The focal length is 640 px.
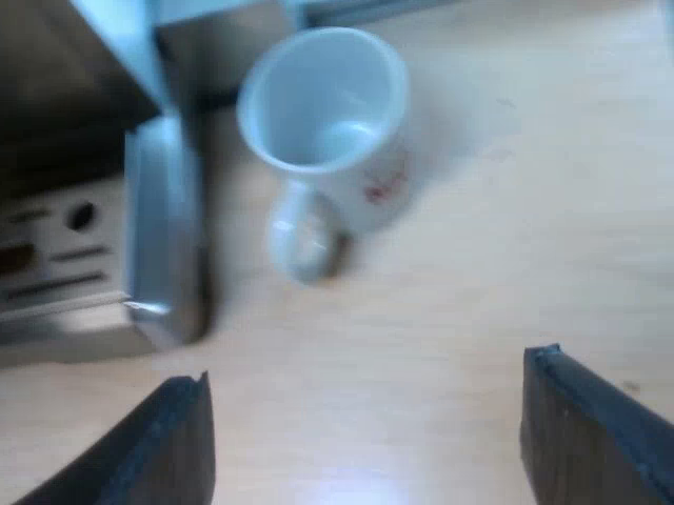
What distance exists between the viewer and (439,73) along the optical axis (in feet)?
1.365

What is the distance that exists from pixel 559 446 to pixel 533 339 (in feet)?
0.858

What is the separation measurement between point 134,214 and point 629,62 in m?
0.305

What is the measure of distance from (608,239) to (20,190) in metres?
0.340

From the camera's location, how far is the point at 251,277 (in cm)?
39.8

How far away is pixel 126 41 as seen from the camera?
0.348 metres

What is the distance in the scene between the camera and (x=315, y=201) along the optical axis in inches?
12.96

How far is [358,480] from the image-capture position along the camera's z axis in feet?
1.135

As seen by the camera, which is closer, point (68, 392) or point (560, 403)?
point (560, 403)

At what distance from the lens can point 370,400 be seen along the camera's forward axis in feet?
1.175

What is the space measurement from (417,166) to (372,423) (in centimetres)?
15.3

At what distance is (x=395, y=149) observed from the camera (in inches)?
12.82

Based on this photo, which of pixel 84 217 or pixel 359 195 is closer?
pixel 359 195

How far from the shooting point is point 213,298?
1.309 feet

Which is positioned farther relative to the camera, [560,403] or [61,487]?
[560,403]

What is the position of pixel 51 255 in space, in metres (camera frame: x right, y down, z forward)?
(-0.166, -0.005, 0.364)

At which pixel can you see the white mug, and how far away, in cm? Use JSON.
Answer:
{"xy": [337, 116], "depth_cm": 38.3}

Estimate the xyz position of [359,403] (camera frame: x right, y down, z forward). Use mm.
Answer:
(7, 78, 359)
